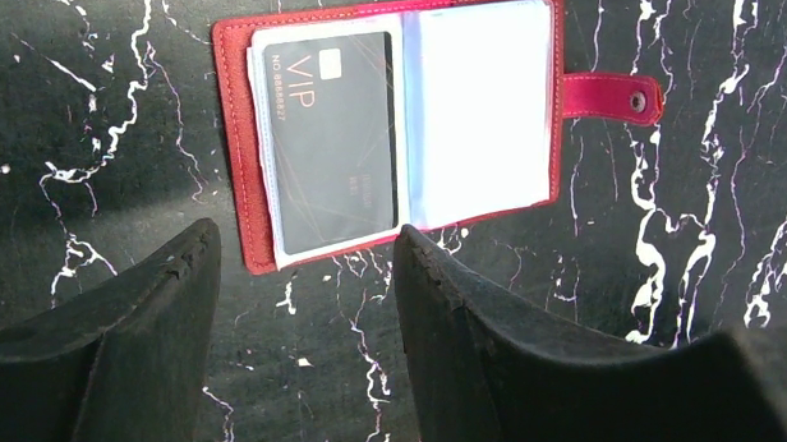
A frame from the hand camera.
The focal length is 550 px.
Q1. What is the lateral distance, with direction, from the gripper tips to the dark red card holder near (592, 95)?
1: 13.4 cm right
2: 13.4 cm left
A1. 1

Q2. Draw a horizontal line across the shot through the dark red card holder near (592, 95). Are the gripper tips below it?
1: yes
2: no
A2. 1

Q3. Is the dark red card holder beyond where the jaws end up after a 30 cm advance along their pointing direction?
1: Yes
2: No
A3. 2

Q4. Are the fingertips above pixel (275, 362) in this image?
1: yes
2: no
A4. 1

